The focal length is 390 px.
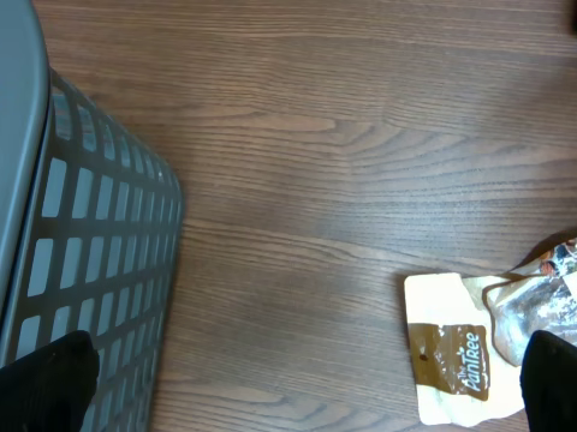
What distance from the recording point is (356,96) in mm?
401

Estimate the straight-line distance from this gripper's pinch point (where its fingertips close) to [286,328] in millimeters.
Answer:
313

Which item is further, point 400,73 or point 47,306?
point 400,73

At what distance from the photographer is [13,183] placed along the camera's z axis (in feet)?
0.442

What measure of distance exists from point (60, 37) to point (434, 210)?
45.4 centimetres

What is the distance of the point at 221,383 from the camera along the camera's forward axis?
0.403 m

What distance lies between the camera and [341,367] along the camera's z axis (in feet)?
1.275

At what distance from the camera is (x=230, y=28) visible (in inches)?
16.57

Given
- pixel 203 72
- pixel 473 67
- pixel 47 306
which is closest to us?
pixel 47 306

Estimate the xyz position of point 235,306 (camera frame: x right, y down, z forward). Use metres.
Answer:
(-0.055, 0.094, 0.405)

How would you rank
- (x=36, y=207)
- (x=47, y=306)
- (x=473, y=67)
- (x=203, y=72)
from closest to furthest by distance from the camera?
(x=36, y=207) < (x=47, y=306) < (x=473, y=67) < (x=203, y=72)

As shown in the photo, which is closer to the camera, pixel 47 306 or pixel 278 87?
pixel 47 306

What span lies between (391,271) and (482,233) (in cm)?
9.6

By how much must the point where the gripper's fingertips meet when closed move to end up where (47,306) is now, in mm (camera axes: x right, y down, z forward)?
(-110, 8, 84)

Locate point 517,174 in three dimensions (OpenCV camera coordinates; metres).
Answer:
(0.224, -0.040, 0.379)

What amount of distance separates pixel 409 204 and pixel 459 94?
122 mm

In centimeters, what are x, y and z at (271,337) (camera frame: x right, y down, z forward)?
(-1.8, 12.5, 39.9)

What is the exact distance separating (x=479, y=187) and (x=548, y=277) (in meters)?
0.102

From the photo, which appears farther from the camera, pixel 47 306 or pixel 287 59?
pixel 287 59

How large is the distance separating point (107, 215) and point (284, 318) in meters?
0.224

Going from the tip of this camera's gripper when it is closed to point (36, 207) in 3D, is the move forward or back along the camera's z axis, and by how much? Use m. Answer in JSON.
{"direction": "forward", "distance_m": 0.061}

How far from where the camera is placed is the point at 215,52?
421 millimetres

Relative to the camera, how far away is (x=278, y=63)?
41.3 centimetres

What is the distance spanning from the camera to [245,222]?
407mm

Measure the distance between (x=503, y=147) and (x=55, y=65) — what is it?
49.1cm

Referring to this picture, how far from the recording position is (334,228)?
39.6 cm

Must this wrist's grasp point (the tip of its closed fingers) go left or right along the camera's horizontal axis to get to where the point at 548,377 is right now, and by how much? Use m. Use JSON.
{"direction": "right", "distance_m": 0.051}
